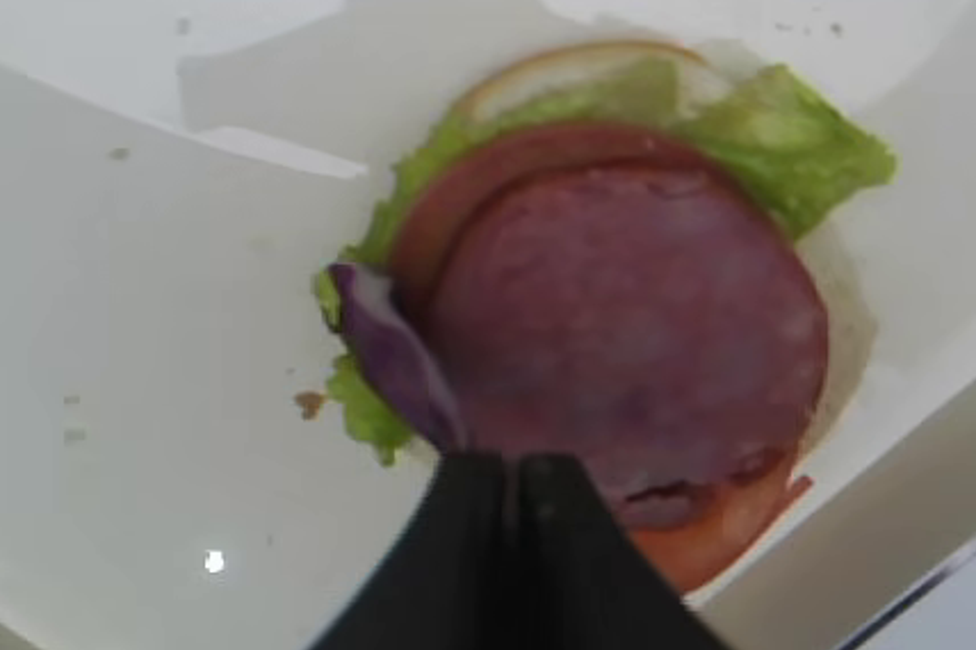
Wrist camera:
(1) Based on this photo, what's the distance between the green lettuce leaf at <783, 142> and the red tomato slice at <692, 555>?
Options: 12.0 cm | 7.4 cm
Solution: 7.4 cm
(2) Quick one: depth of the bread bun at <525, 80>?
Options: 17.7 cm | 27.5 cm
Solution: 17.7 cm
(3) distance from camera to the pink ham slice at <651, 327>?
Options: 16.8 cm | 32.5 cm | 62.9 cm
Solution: 16.8 cm
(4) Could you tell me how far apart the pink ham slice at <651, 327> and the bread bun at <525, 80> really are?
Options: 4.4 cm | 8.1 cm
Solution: 4.4 cm
